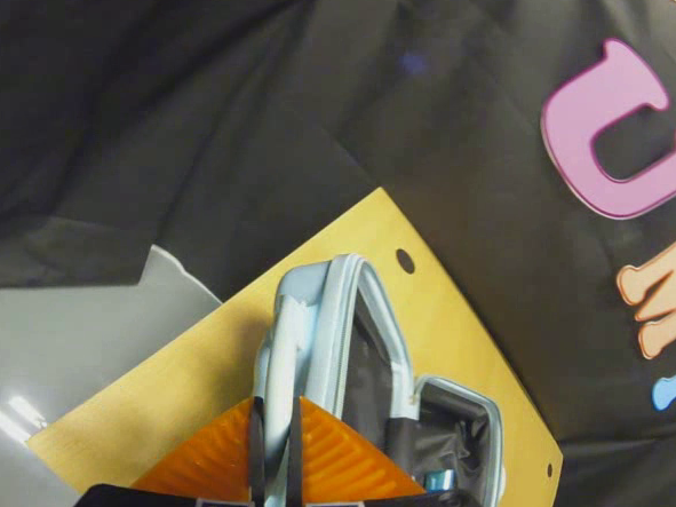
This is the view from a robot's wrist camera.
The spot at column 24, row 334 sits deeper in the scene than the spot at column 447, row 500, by 54.3 cm.
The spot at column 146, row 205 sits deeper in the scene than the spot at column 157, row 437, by 55.0 cm.
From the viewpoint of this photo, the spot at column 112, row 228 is 74.4 cm away.
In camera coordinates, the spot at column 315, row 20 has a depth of 56.3 cm.
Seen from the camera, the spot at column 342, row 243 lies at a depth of 54.0 cm.
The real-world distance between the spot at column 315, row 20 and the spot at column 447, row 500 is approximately 75.7 cm.
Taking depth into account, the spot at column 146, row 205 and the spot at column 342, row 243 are 51.2 cm apart.
